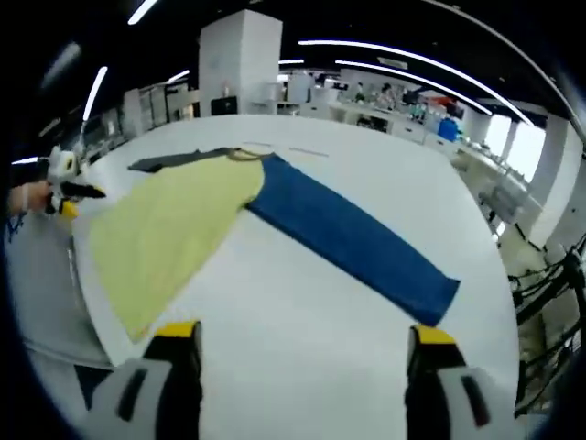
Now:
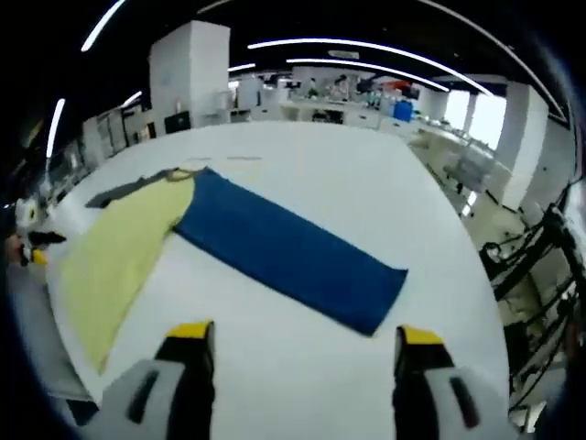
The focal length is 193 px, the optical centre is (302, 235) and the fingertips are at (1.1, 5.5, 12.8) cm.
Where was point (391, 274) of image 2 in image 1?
[446, 282]
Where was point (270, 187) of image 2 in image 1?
[336, 182]
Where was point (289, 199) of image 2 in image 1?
[360, 198]
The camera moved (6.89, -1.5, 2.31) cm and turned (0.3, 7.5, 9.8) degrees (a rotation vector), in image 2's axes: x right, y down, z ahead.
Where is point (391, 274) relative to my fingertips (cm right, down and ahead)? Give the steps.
Same point in image 1: (446, 282)
Lens distortion: too large to triangulate
Depth ≈ 19.6 cm
Right of the camera ≈ 10.0 cm
Down from the camera ≈ 4.4 cm
Offset = (right, down, depth) - fingertips = (10.0, 4.4, 19.6) - (1.1, 5.5, 12.8) = (8.9, -1.1, 6.8) cm
Between the fingers? no
